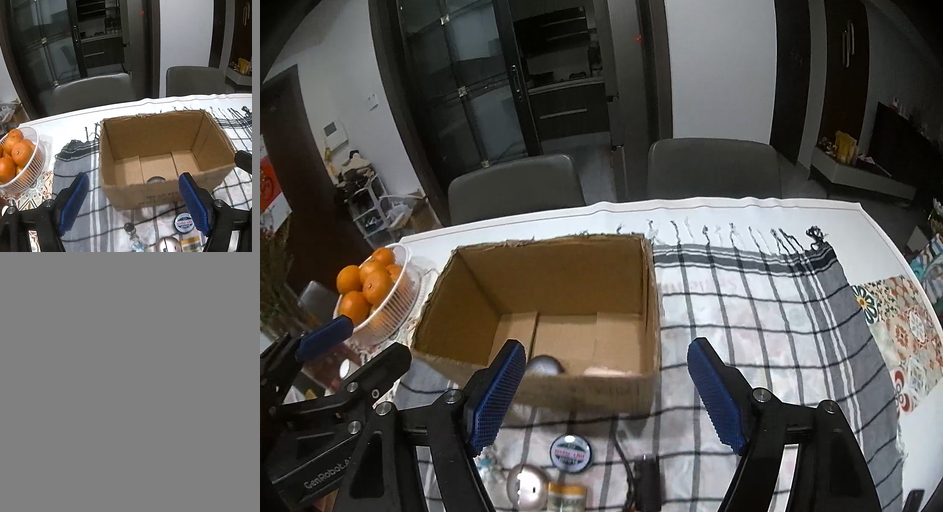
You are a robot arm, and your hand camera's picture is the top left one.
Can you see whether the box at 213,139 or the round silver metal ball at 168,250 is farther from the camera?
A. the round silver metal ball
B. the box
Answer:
B
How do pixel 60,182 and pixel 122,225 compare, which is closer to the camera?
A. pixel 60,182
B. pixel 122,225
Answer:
B
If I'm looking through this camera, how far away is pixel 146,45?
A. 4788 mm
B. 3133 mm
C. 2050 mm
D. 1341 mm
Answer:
D
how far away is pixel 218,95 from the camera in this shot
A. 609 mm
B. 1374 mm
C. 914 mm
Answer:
A
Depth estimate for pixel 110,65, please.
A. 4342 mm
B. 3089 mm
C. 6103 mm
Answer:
B
